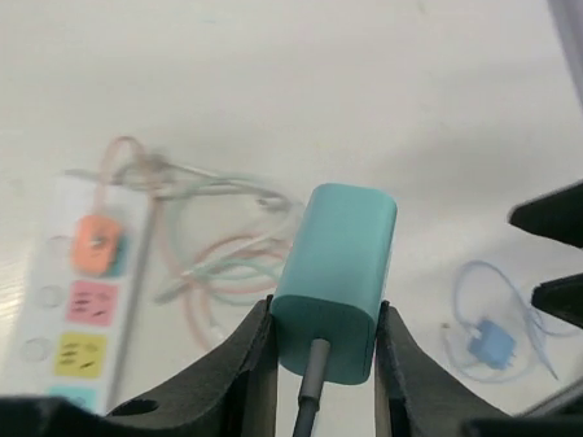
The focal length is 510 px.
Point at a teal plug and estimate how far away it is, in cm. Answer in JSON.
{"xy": [331, 289], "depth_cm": 12.4}
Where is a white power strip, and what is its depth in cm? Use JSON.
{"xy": [68, 345], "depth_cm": 40.1}
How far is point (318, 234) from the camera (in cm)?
13.7
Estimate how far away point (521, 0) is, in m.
0.744
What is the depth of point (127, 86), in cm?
48.0
